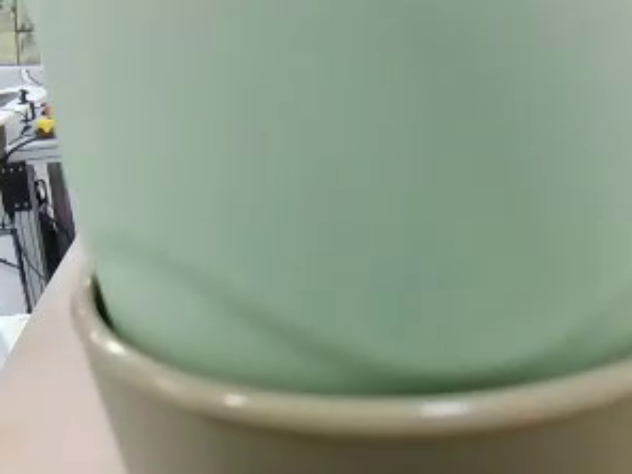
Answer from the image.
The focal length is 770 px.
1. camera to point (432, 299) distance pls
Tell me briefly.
Around 6 cm.
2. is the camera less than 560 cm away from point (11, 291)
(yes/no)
Yes.
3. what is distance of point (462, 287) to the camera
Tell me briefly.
Close to 6 cm.
